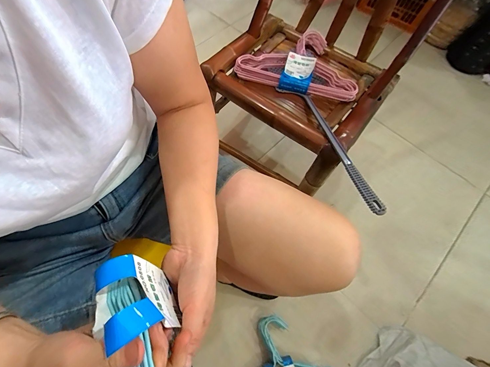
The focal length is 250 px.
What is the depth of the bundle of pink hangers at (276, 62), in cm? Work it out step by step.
Edges: (235, 62), (358, 88)
Physical size ≈ 31.8 cm
Apparent size = √((358 - 235)² + (88 - 62)²) = 126 px
Distance from the camera = focal length × physical size / apparent size = 250 × 31.8 / 126 = 63.1 cm
